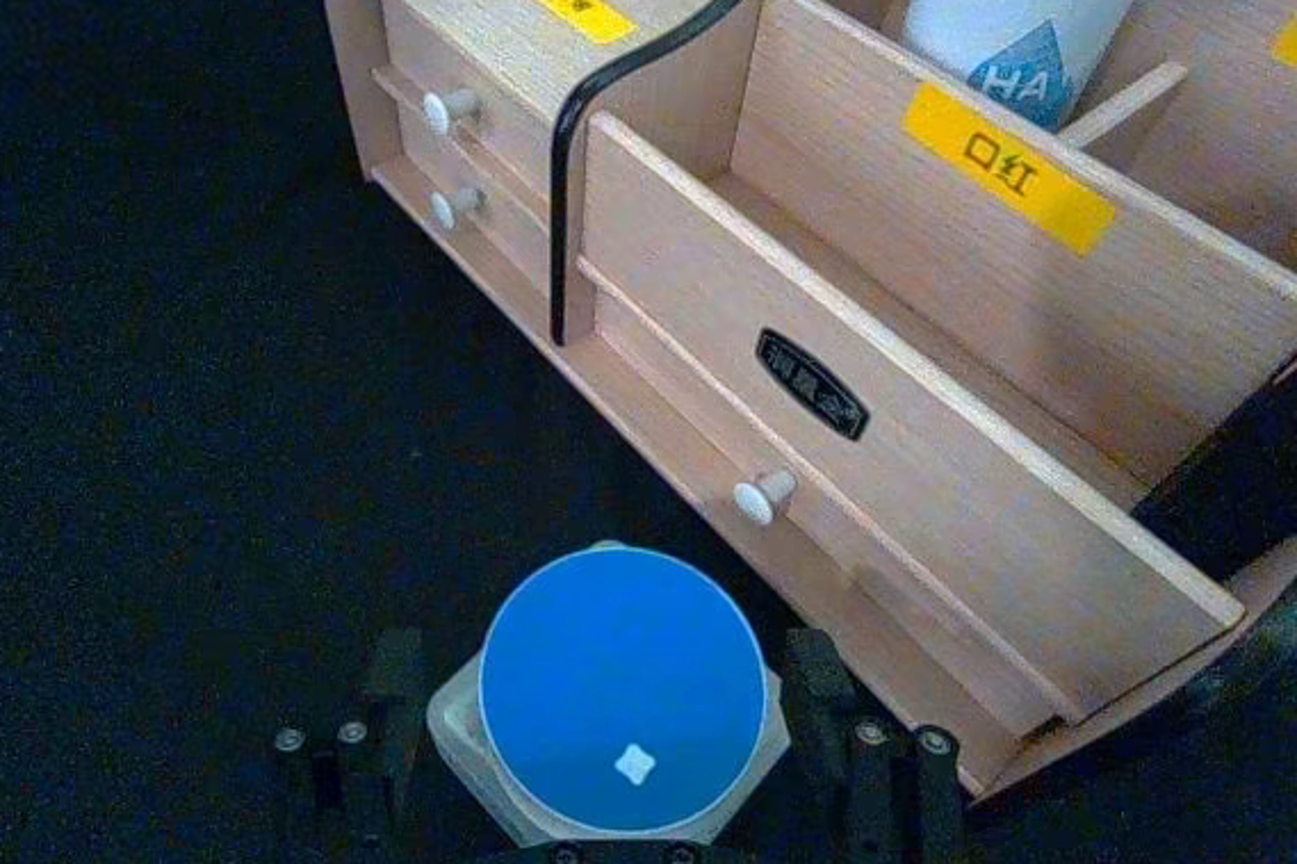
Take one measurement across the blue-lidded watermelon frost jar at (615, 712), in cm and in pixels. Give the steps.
Real span ~ 5.7 cm
Edges: (499, 609), (732, 816)
Span in pixels = sqrt((732 - 499)**2 + (816 - 609)**2) = 312 px
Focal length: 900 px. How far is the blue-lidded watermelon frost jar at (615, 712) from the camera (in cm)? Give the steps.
Distance from the camera = focal length * real span / span in pixels = 900 * 5.7 / 312 = 16.4 cm
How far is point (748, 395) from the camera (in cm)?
21.5
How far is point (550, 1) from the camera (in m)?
0.254
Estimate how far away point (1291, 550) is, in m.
0.149
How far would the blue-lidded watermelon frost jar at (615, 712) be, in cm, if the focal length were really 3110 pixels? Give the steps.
Distance from the camera = focal length * real span / span in pixels = 3110 * 5.7 / 312 = 56.8 cm
